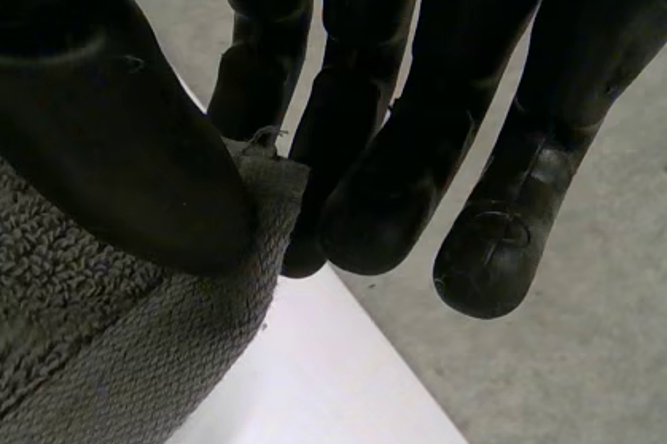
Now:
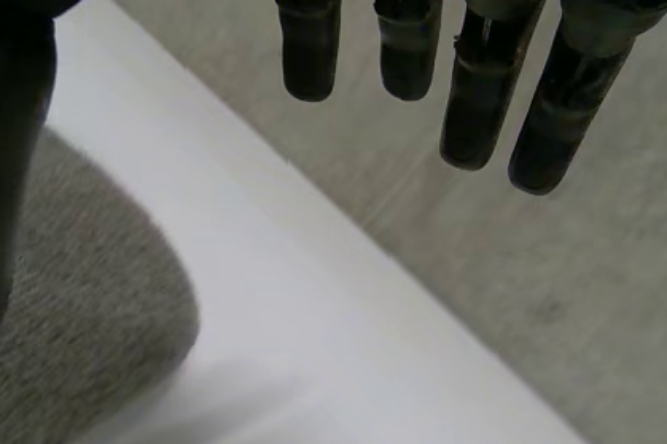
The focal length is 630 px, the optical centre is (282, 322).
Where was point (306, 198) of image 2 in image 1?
out of view
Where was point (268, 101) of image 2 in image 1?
out of view
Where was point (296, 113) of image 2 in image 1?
out of view
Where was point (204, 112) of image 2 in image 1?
out of view
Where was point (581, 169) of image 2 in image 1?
out of view
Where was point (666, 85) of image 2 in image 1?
out of view
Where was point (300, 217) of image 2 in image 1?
out of view
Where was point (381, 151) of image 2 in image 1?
out of view
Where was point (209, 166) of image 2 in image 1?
out of view
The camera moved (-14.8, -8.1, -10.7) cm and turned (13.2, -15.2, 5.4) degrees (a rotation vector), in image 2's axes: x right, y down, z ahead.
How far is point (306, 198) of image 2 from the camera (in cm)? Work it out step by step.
In image 1: out of view, so can't triangulate
Estimated depth: about 68.5 cm
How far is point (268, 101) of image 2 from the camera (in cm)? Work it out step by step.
In image 1: out of view, so can't triangulate
Estimated depth: about 75.3 cm
